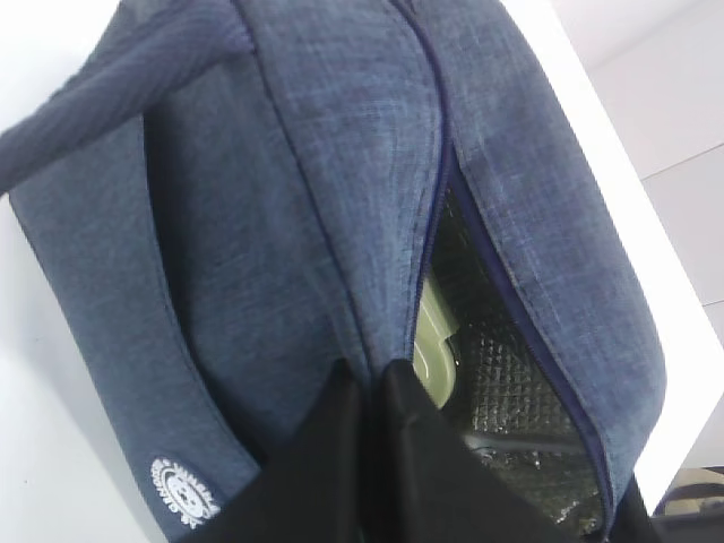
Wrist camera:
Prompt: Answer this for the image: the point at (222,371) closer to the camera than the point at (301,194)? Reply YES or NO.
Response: NO

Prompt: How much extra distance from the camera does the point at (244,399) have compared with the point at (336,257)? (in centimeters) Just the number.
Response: 3.3

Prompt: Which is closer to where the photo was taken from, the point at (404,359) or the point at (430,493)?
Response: point at (430,493)

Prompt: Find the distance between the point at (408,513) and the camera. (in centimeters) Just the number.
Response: 6.7

